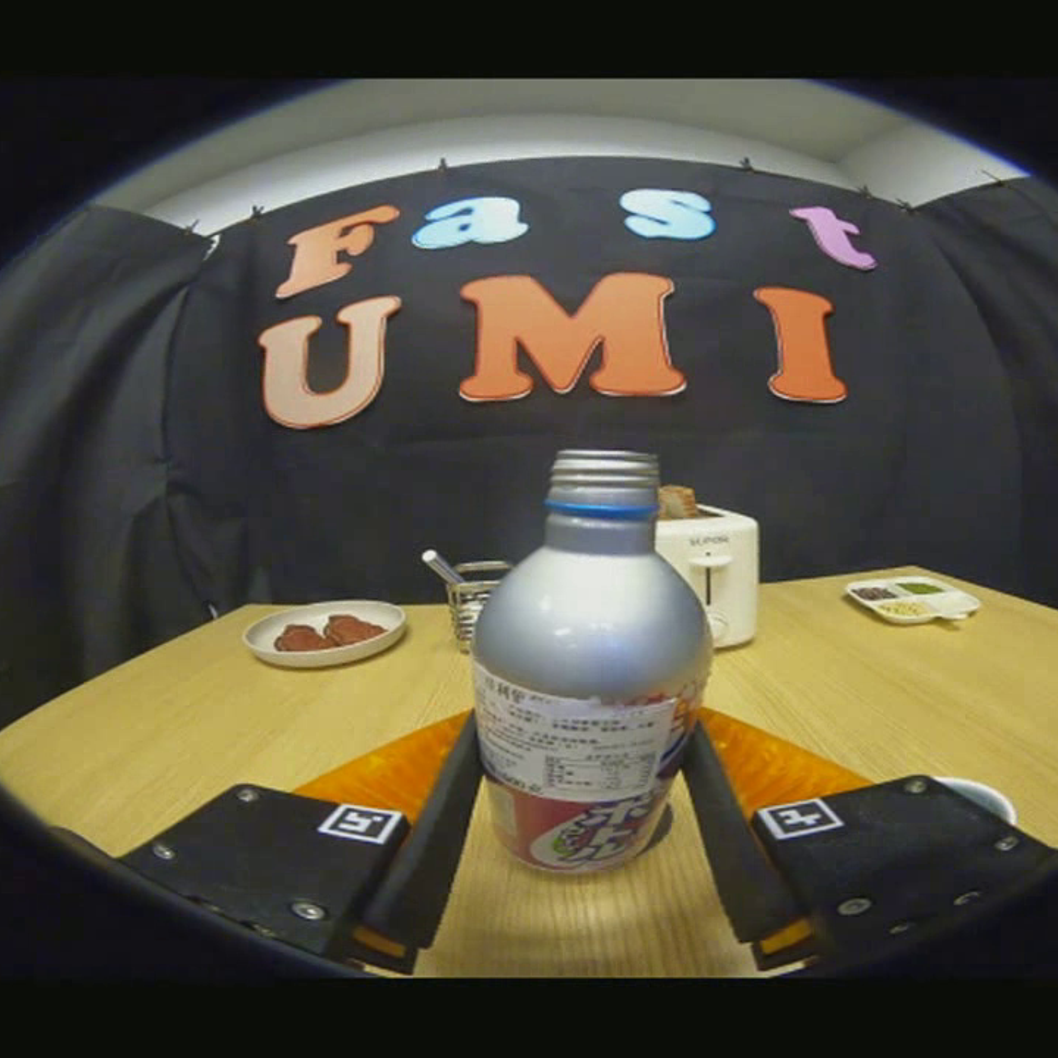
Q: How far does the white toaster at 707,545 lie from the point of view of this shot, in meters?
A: 0.450 meters.
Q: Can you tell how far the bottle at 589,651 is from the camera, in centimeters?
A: 10.0 centimeters.
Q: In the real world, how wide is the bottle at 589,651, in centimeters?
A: 5.7 centimeters.
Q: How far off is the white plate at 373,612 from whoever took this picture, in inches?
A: 24.5 inches.
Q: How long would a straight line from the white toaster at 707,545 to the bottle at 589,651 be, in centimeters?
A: 37.5 centimeters.
